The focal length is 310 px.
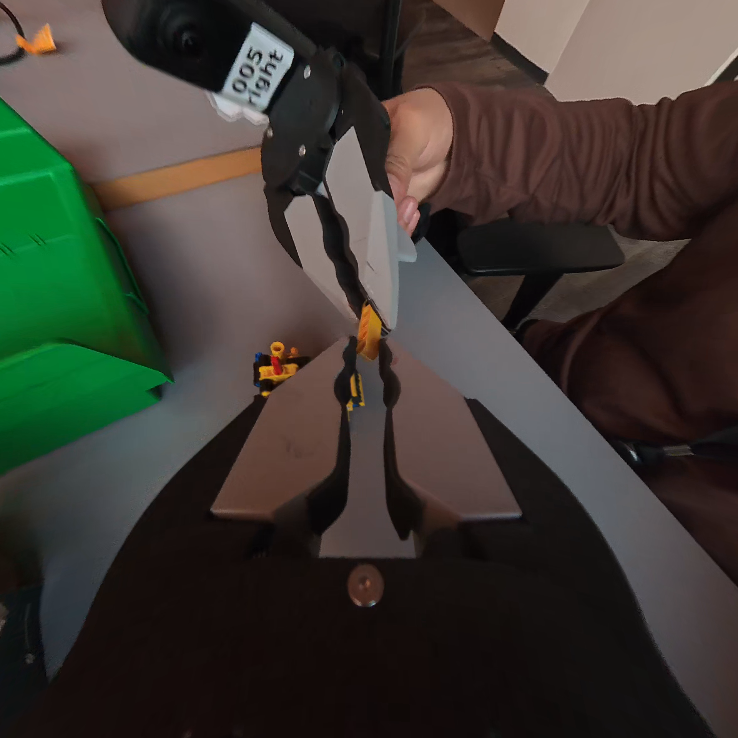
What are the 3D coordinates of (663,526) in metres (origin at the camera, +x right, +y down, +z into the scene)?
(0.217, 0.116, 0.228)

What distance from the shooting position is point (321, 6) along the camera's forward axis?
2.176 ft

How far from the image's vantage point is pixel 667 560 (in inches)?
8.61

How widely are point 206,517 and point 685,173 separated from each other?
41.2 cm

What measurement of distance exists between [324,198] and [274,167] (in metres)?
0.043

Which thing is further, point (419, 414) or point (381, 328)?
point (381, 328)

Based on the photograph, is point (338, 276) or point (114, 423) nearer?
point (338, 276)

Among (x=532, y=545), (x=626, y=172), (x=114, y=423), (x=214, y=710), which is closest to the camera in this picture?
(x=214, y=710)

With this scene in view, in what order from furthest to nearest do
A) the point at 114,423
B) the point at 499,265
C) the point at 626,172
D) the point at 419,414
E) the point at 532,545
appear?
the point at 499,265
the point at 626,172
the point at 114,423
the point at 419,414
the point at 532,545

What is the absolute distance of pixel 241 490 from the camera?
0.224 ft

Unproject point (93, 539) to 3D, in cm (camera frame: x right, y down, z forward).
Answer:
(-16.4, 10.1, 18.4)

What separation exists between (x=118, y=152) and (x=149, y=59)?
0.213 meters

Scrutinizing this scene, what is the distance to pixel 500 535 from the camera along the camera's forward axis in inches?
2.38

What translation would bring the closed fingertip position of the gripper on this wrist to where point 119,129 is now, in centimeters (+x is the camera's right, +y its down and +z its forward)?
(-24.2, -21.8, 14.8)

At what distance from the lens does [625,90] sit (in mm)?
1697

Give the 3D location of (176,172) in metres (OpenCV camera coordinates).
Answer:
(-0.184, -0.187, 0.296)

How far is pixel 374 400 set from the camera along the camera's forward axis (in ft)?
0.799

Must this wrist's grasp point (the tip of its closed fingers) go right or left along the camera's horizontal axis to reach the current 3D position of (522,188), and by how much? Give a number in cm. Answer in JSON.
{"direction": "right", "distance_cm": 13.5}

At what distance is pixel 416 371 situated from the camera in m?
0.107

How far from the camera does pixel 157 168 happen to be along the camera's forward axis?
11.24 inches

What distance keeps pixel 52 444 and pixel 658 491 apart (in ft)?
1.410

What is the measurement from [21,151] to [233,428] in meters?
0.301

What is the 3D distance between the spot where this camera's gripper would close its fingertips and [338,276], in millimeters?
38

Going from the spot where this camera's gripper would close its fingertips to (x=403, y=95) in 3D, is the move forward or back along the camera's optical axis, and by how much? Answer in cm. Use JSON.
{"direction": "forward", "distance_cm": 3.6}

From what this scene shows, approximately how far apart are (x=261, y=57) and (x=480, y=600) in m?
0.239

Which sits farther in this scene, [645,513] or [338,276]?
[645,513]

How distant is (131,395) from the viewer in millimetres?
195
